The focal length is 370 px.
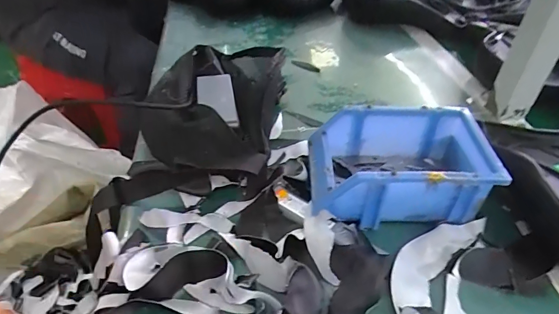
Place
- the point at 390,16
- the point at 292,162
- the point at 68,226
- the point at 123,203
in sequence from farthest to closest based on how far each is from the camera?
the point at 390,16 → the point at 68,226 → the point at 292,162 → the point at 123,203

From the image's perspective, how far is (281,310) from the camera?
1.034 feet

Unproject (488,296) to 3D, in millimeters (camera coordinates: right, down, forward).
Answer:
(189, 126, 339)

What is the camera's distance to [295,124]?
0.549m

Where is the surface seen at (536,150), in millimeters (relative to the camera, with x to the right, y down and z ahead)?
(292, -7, 426)

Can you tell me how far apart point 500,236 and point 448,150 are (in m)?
0.115

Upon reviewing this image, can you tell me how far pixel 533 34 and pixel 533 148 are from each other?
149 millimetres

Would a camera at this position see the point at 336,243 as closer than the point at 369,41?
Yes

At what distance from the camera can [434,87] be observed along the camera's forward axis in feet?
2.357

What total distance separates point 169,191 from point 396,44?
71.9 cm

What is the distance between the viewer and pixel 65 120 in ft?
4.114

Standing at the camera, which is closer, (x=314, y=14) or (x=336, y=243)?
(x=336, y=243)

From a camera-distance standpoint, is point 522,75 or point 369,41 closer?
point 522,75

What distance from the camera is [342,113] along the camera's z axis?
1.420ft

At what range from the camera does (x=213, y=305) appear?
1.080ft

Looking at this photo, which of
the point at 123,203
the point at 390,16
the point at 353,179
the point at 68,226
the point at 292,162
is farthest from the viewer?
the point at 390,16

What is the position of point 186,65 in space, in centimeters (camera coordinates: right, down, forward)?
(-14.2, -14.1, 57.6)

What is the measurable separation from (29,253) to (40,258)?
2.5 cm

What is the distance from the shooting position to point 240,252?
1.182 feet

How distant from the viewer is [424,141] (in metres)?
0.461

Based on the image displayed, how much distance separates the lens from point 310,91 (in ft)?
2.154

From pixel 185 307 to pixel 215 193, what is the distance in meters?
0.138

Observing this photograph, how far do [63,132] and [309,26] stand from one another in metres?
0.847
